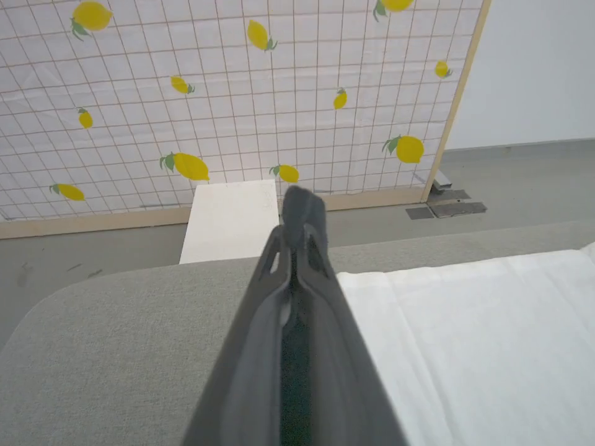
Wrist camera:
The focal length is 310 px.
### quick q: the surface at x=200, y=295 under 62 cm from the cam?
Yes.

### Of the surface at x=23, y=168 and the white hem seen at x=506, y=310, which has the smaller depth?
The white hem seen at x=506, y=310.

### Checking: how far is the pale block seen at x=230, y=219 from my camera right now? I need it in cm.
74.7 cm.

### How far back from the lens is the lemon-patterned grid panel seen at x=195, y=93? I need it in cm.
66.9 cm.

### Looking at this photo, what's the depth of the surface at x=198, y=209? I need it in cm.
77.7 cm.

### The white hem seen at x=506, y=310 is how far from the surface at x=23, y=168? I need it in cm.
103.7 cm.

